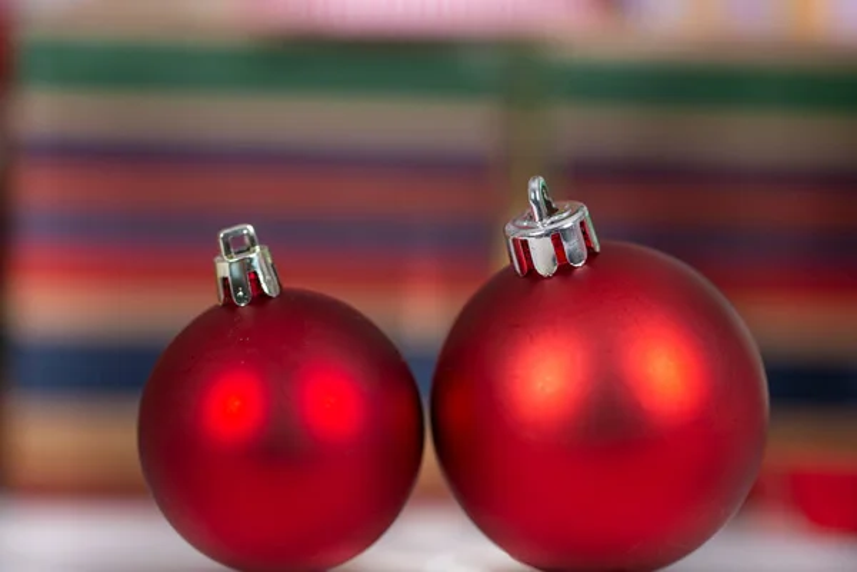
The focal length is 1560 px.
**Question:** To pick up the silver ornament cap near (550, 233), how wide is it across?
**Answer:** ~0.6 inches.

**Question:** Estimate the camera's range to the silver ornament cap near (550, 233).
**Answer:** ~11.0 inches.

